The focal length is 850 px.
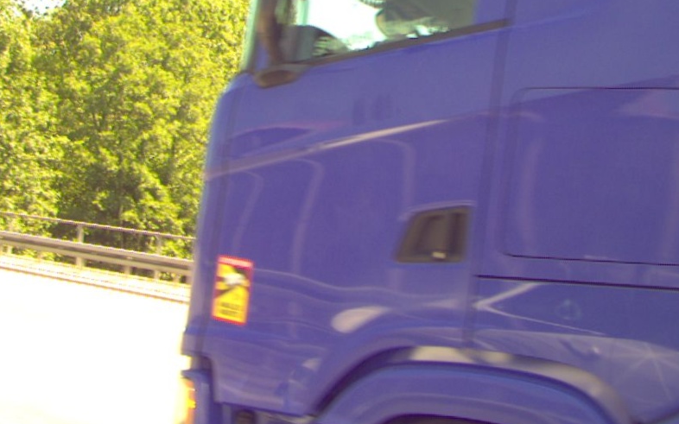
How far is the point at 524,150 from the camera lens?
9.29ft

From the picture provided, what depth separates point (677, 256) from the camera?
2602 mm

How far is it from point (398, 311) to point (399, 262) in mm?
166

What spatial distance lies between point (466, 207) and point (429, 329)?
1.38ft

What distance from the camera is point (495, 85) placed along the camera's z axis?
2.92 m

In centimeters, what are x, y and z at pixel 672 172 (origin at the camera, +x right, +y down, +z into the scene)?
(99, -11, 259)

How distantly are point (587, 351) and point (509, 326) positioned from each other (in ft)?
0.86

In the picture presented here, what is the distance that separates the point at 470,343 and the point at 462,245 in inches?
12.5

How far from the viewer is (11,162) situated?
104 feet

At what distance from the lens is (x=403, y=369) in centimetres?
299

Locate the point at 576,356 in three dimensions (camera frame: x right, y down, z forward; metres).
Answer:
(0.73, 0.43, 2.68)

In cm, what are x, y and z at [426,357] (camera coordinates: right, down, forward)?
(29, 48, 292)

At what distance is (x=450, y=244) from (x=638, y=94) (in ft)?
2.47

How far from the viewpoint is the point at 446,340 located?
291 centimetres

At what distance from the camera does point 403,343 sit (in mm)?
2955

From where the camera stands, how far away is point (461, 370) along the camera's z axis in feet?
9.45

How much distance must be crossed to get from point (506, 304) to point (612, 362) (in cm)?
37

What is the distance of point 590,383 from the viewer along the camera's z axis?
2662 mm
